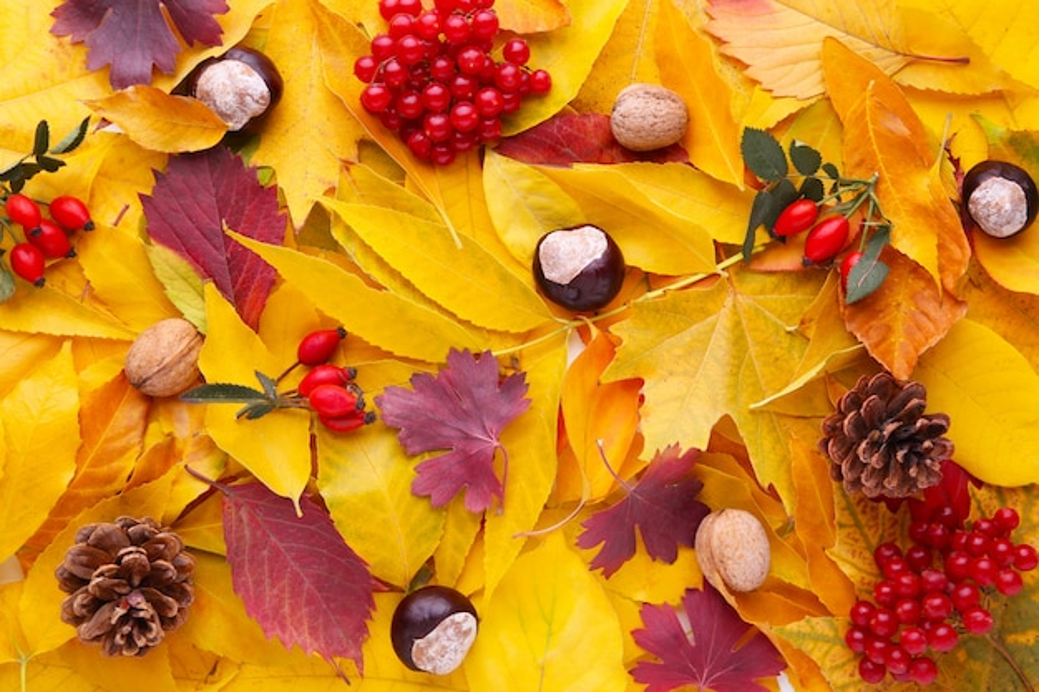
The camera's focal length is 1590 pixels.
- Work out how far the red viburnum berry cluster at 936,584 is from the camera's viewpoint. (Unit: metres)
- I'd estimate 0.570 m.
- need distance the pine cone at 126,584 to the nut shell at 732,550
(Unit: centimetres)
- That's roughly 21.2 cm.
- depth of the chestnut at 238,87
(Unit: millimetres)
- The chestnut at 238,87 sits about 577 mm away.
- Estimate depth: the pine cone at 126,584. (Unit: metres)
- Around 0.549 m.
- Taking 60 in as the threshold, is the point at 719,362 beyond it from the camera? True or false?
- false
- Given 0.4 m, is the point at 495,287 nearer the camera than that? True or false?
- false
